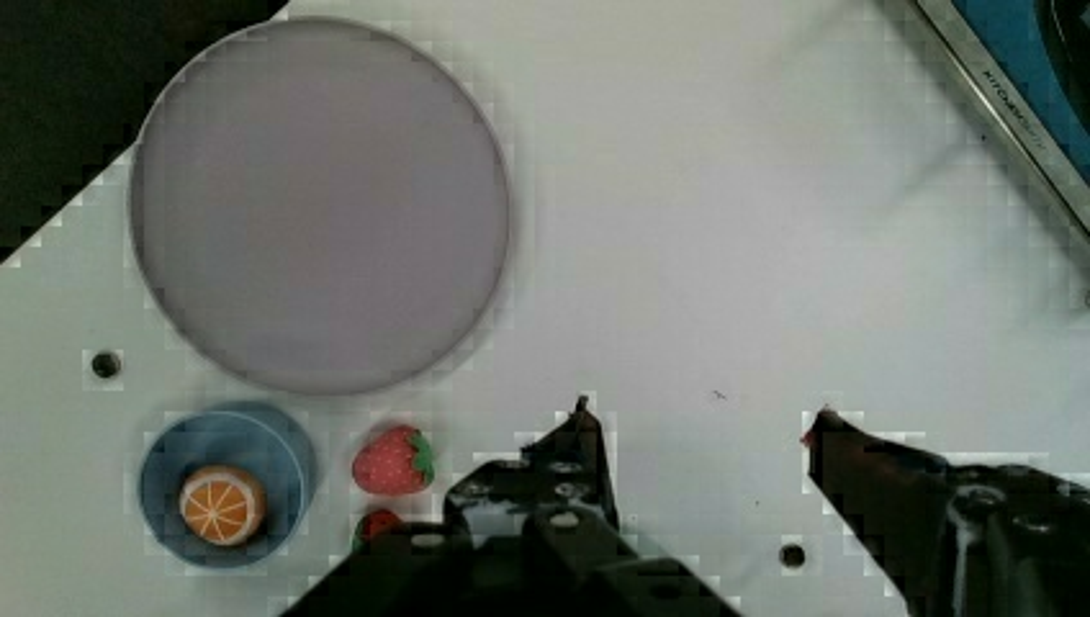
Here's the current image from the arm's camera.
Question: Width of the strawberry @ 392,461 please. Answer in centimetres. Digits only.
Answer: 5.3

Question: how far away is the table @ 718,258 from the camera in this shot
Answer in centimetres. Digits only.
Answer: 54.3

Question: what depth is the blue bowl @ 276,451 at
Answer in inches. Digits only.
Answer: 20.9

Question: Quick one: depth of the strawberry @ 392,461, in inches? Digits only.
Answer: 20.6

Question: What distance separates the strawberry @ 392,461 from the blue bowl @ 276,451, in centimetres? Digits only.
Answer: 7.9

